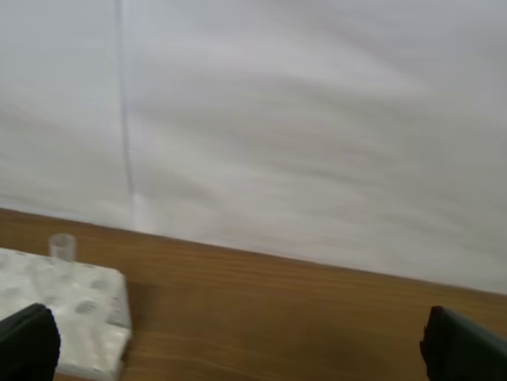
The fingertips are 0.262 m off the tabletop.
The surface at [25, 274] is 0.093 m above the tabletop.
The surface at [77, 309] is 0.088 m above the tabletop.
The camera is 0.348 m above the tabletop.
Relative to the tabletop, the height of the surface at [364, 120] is 0.199 m.
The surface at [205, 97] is 0.196 m above the tabletop.
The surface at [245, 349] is 0.000 m above the tabletop.
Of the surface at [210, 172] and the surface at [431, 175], the surface at [210, 172] is lower.
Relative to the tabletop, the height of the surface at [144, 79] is 0.204 m.
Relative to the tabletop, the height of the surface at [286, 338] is 0.000 m.
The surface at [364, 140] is 0.178 m above the tabletop.
